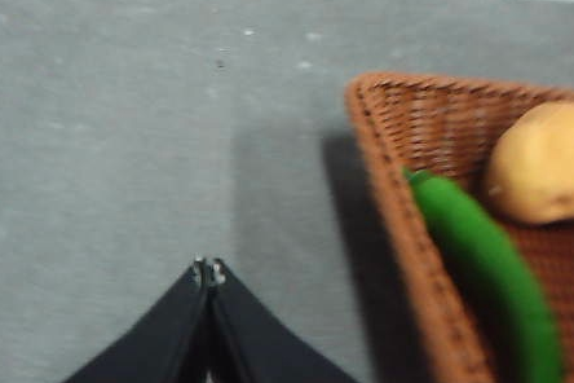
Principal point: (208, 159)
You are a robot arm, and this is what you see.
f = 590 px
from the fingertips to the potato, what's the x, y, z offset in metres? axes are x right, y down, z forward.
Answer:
(0.176, -0.026, 0.171)
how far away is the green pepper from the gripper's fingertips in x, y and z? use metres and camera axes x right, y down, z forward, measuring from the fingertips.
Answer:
(0.125, 0.022, 0.131)
